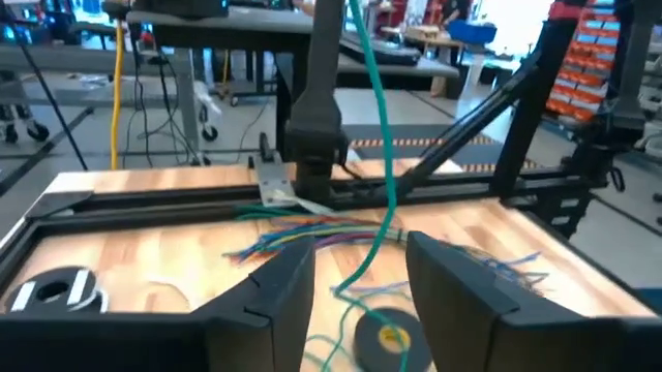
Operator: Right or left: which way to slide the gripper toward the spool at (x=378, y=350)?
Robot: right
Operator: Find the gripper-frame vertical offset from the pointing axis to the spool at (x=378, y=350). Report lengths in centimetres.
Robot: 19.1 cm down
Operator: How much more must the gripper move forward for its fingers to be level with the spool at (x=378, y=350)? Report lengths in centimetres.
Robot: 14.3 cm
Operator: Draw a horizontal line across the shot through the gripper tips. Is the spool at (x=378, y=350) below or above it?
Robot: below
